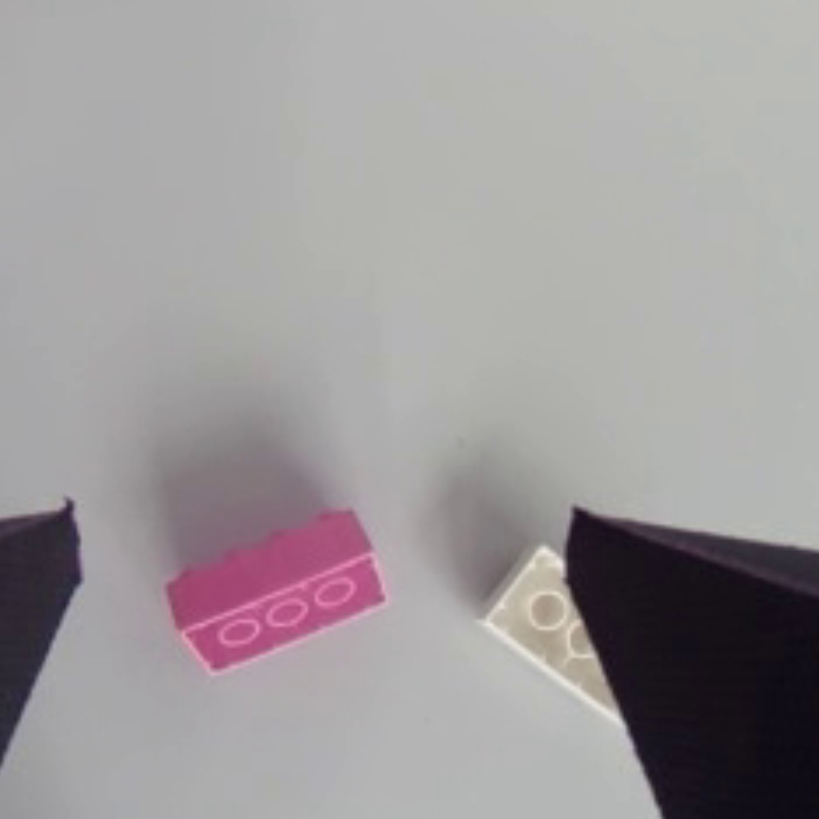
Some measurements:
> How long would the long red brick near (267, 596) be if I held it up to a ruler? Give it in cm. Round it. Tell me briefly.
6cm.
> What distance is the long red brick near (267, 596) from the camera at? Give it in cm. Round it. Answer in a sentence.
The camera is 22cm from the long red brick near (267, 596).
